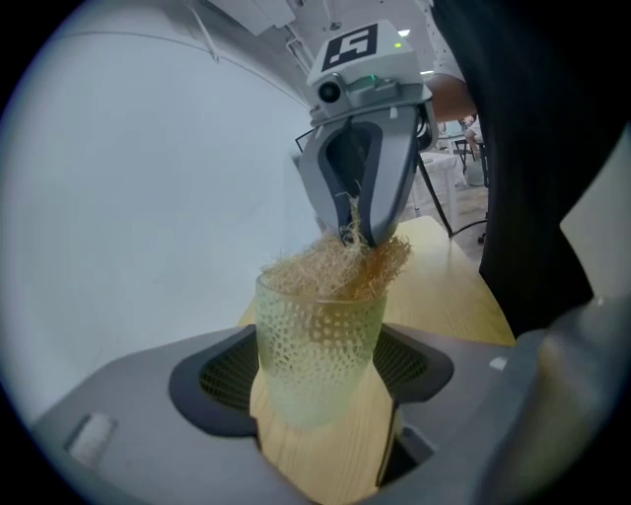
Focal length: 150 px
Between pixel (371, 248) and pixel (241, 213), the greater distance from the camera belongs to pixel (241, 213).
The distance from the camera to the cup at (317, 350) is 57 mm.
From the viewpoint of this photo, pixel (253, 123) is 700 mm away.
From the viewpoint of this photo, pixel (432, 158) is 777 mm away.
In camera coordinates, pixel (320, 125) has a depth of 109 mm.
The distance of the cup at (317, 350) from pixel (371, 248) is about 57 mm.
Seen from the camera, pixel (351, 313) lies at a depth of 58 mm.
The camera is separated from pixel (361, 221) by 74 mm.
